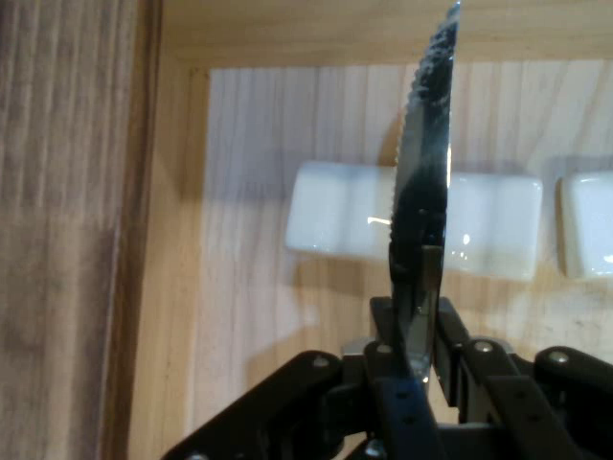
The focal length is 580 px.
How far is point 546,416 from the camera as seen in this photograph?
10.1 centimetres

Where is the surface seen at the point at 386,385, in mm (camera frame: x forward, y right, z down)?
(116, 16, 31)

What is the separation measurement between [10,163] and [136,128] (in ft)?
0.145

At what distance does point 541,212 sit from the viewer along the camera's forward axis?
24.6cm

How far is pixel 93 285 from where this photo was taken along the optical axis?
0.179 m

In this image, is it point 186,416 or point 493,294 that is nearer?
point 493,294

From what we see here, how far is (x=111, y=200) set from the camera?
180mm

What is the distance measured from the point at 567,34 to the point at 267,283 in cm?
16.6

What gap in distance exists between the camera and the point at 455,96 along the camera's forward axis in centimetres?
26.1

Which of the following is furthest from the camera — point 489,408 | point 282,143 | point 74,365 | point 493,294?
point 282,143

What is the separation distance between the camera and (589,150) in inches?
9.65

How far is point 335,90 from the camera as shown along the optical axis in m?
0.276

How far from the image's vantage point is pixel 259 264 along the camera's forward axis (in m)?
0.283

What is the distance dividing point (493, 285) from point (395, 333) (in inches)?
4.58

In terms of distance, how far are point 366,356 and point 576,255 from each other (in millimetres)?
132

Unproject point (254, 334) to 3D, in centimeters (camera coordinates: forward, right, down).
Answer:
(28.2, -2.6, 5.1)

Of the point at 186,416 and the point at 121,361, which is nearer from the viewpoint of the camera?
the point at 121,361

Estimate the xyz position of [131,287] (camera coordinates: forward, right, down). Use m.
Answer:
(0.184, -0.055, 0.018)

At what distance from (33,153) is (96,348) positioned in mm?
66

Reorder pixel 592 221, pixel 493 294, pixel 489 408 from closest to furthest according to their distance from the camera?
pixel 489 408
pixel 592 221
pixel 493 294

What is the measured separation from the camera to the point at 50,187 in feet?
0.609

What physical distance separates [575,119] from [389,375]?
17.5cm

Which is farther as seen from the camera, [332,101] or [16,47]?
[332,101]
